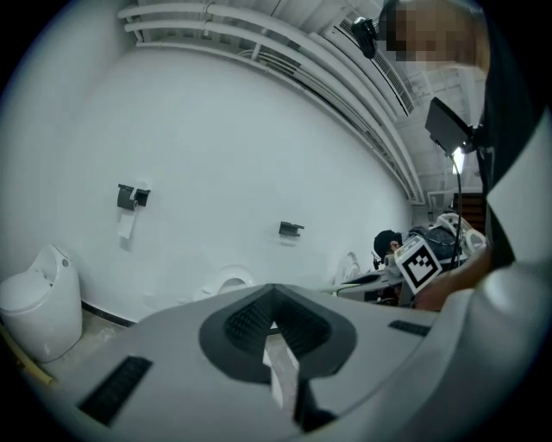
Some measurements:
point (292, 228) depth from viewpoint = 3.5 feet
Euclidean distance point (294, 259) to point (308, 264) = 0.6 feet
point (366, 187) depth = 5.4 feet
